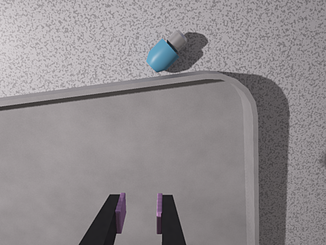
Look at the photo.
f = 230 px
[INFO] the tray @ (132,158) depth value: 23.0 centimetres.
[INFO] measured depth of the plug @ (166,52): 18.2 centimetres.
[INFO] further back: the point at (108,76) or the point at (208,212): The point at (208,212).
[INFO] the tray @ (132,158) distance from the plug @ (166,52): 10.8 centimetres.
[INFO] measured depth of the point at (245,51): 20.2 centimetres.
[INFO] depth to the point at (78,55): 20.4 centimetres.
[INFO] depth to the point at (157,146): 22.6 centimetres.
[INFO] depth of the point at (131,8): 19.2 centimetres.
